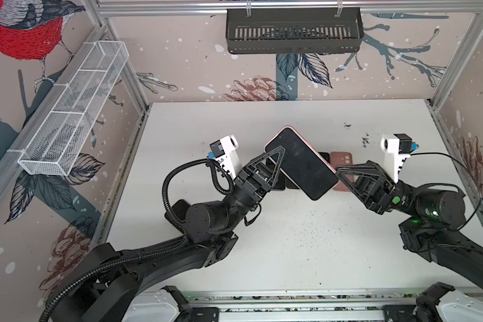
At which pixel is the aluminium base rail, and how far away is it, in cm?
(248, 320), 75.5 cm
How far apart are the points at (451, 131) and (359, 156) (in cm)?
41.6
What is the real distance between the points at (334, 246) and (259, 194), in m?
0.418
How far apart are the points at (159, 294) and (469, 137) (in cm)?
106.6
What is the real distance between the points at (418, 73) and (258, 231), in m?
0.855
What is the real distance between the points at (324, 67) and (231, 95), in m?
0.393
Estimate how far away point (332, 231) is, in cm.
90.1
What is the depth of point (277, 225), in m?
0.911
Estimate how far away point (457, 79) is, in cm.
116.4
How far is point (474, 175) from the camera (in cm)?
105.3
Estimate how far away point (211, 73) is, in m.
1.201
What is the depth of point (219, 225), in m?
0.561
